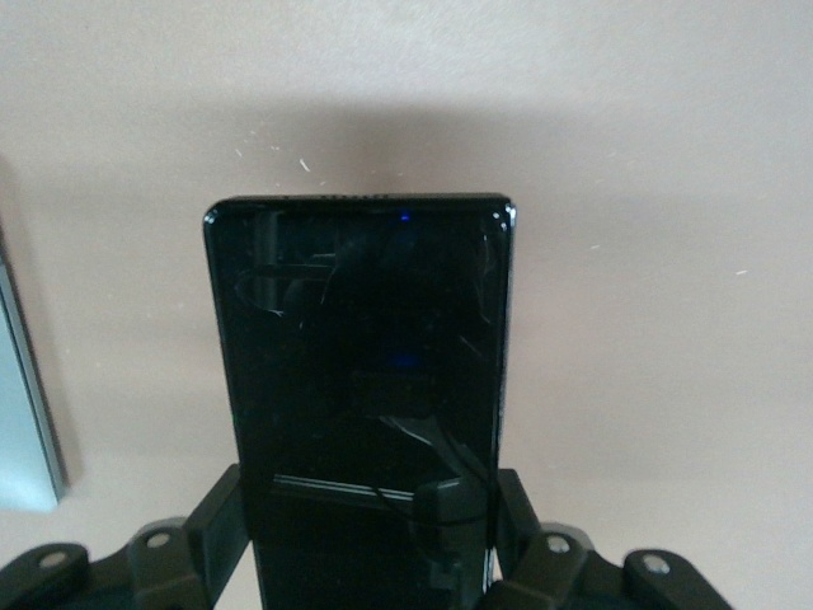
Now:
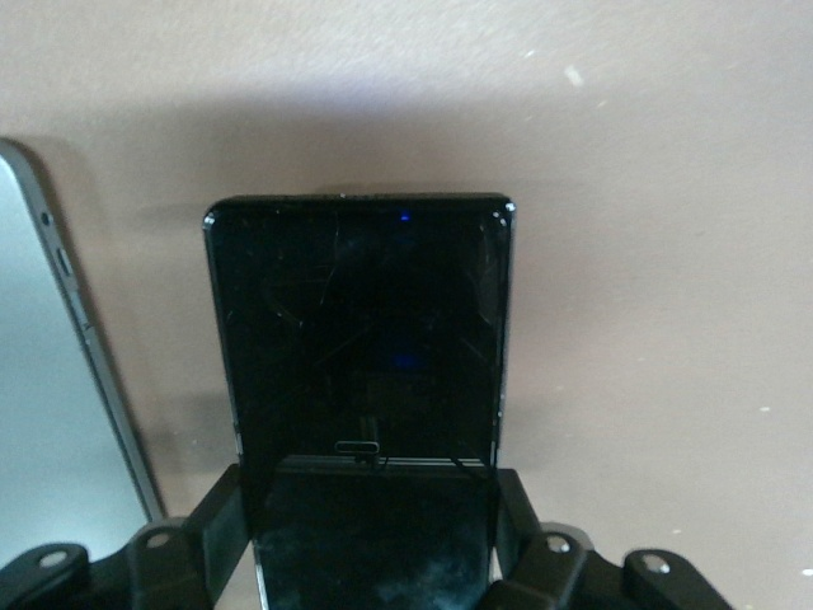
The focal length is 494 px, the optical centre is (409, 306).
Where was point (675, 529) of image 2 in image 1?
hidden
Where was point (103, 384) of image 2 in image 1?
[6, 303]
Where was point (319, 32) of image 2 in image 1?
[150, 118]
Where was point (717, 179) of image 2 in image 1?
hidden
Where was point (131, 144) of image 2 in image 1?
[36, 161]
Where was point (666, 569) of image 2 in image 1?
on the gripper
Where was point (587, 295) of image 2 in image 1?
hidden
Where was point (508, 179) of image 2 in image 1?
hidden
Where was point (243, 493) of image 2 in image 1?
on the gripper
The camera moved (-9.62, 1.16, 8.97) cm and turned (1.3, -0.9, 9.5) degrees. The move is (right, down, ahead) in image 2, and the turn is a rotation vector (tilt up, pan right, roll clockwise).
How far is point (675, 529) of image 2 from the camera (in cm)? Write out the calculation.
In image 1: hidden, so can't triangulate
Depth ≈ 19.6 cm
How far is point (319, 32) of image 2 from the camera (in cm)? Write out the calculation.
In image 1: (150, 118)
Lens distortion: small
Corrected for the turn = (150, 118) rotated by (-1.3, 0.9, -9.5) degrees = (136, 176)
Shift in x = 136 - 319 = -183 px
Pixels from centre = 136 - 409 = -273 px
Depth = (focal length × move right - pixels from centre × move ahead) / shift = (494 × (-9.62) - (-273) × 8.97) / (-183) = (-4752.28 - (-2448.81)) / (-183) = -2303.47 / (-183) = 12.6 cm
